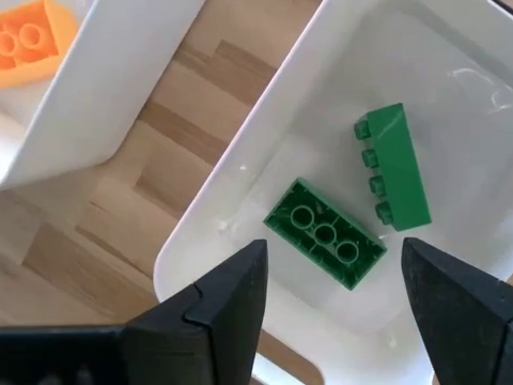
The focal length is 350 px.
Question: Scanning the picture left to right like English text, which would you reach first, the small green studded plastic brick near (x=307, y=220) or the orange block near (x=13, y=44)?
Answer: the orange block

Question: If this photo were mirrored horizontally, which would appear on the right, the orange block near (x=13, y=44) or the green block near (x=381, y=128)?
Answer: the orange block

